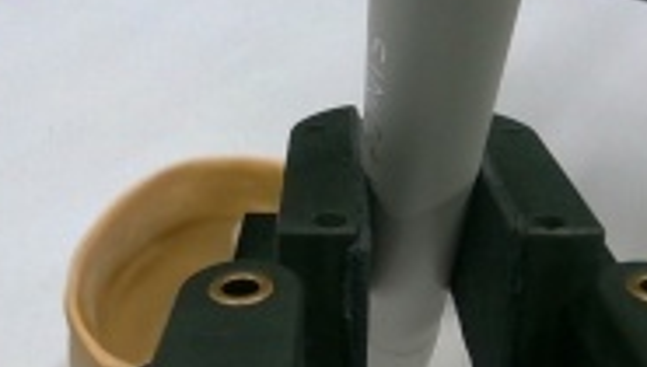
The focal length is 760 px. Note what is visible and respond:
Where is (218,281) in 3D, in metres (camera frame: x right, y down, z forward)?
(-0.010, 0.010, 0.075)

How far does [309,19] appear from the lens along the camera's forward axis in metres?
0.432

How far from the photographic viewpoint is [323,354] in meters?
0.083

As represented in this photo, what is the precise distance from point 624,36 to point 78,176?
0.310 meters

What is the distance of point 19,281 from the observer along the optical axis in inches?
10.60

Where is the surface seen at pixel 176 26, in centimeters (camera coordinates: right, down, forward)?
(-7.9, -8.5, 41.9)

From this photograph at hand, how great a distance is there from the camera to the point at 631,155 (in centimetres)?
34.6

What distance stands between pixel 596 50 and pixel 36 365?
330 mm

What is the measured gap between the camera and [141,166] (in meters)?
0.323

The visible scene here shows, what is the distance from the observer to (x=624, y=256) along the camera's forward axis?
29.3 cm

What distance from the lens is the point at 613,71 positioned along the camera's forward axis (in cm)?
40.4

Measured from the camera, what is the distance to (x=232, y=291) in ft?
0.248

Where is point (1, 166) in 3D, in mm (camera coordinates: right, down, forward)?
(-132, -7, 318)

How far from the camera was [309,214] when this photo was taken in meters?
0.082

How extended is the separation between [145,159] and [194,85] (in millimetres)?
60
